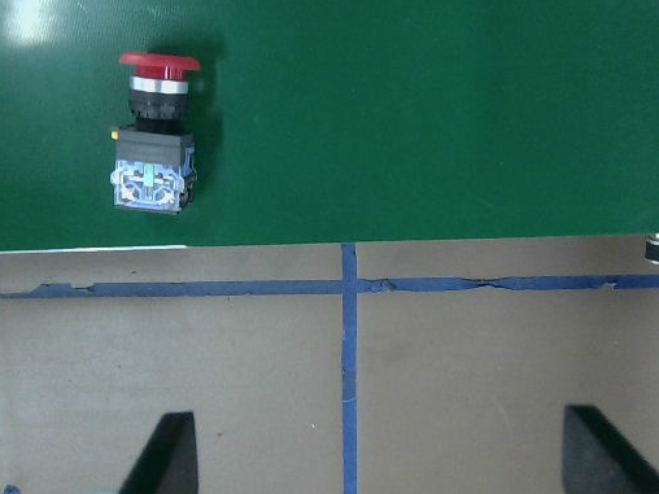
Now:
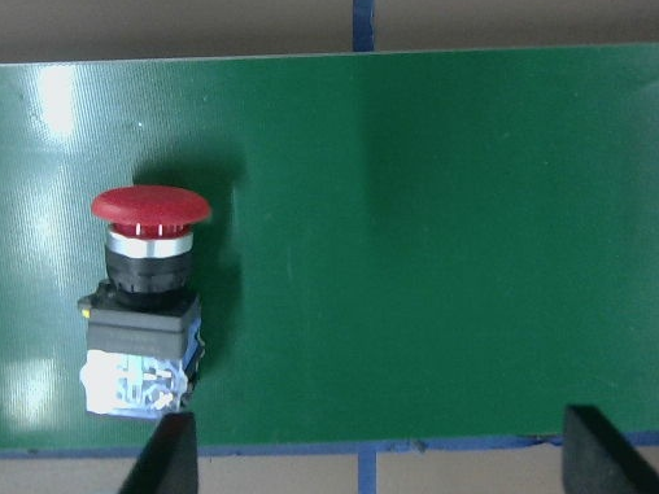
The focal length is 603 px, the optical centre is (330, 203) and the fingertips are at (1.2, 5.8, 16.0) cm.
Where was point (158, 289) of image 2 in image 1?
[165, 117]
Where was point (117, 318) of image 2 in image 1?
[136, 136]
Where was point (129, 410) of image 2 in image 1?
[143, 204]
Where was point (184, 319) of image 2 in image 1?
[183, 139]
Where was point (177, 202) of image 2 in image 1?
[179, 61]
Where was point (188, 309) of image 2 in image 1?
[186, 135]
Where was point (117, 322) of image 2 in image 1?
[136, 139]
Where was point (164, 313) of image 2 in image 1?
[168, 134]
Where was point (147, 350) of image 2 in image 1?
[157, 159]
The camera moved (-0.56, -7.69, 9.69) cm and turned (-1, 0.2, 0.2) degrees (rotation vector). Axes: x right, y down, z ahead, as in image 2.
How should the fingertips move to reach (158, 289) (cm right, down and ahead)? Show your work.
Same point in image 1: (165, 117)
Lens distortion: small
With the camera's turn undone = (165, 117) rotated by (1, -0.2, -0.2) degrees = (162, 107)
Parallax in y = 107 - 289 = -182 px
Pixels from centre = 107 - 203 = -96 px
Depth = (focal length · move down - pixels from centre · move ahead) / parallax = (603 · (-7.69) - (-96) · 9.69) / (-182) = (-4637.07 - (-930.24)) / (-182) = -3706.83 / (-182) = 20.4 cm
Right of the camera = (x - centre x) · depth / focal length = (158 - 330) · 20.4 / 603 = -5.8 cm
Down from the camera = (y - centre y) · depth / focal length = (289 - 203) · 20.4 / 603 = 2.9 cm
From the fingertips = (right, down, depth) - fingertips = (-5.8, 2.9, 20.4) - (1.2, 5.8, 16.0) = (-7.0, -2.9, 4.4) cm
Between the fingers? no
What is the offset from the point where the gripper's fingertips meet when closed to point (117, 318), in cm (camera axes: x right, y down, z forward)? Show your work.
Same point in image 1: (136, 136)
Lens distortion: small
With the camera's turn undone = (136, 136) rotated by (1, -0.2, -0.2) degrees = (133, 126)
Parallax in y = 126 - 318 = -192 px
Pixels from centre = 126 - 203 = -77 px
Depth = (focal length · move down - pixels from centre · move ahead) / parallax = (603 · (-7.69) - (-77) · 9.69) / (-192) = (-4637.07 - (-746.13)) / (-192) = -3890.94 / (-192) = 20.3 cm
Right of the camera = (x - centre x) · depth / focal length = (117 - 330) · 20.3 / 603 = -7.2 cm
Down from the camera = (y - centre y) · depth / focal length = (318 - 203) · 20.3 / 603 = 3.9 cm
From the fingertips = (right, down, depth) - fingertips = (-7.2, 3.9, 20.3) - (1.2, 5.8, 16.0) = (-8.4, -1.9, 4.3) cm
Between the fingers? no
